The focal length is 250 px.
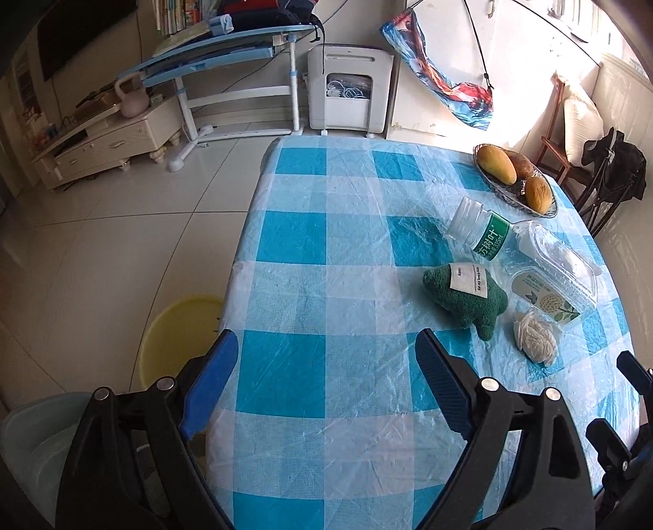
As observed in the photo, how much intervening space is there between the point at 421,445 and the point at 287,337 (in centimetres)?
11.5

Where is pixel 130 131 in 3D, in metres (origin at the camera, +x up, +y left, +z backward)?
(0.675, 0.984, -0.850)

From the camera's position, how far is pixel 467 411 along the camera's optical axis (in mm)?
60

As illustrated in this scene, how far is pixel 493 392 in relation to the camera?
0.061 m

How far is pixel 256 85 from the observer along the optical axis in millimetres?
1042

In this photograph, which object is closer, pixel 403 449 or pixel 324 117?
pixel 403 449

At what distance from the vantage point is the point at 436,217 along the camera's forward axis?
0.228 meters

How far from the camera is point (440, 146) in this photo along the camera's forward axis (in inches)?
43.03

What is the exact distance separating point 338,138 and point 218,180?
814 millimetres

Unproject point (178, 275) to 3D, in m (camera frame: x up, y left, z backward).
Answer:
(-0.034, 0.449, -0.682)

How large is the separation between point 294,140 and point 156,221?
811 millimetres

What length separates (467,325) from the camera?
0.497 feet

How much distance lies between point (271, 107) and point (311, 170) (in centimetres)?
124.6

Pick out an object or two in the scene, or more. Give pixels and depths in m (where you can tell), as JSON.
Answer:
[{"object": "yellow bin", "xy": [180, 330], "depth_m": 0.385}, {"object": "large clear bottle", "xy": [555, 277]}, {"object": "blue-checked table", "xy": [327, 253], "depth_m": 0.201}, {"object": "fruit bowl", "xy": [543, 210]}, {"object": "small green-labelled bottle", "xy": [482, 232], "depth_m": 0.171}, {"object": "pale blue tub", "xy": [29, 440]}]

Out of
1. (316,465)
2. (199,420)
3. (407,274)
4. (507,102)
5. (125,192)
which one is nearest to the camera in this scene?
(199,420)

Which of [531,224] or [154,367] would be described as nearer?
[531,224]

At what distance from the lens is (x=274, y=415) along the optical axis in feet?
0.430

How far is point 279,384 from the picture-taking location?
0.143 m
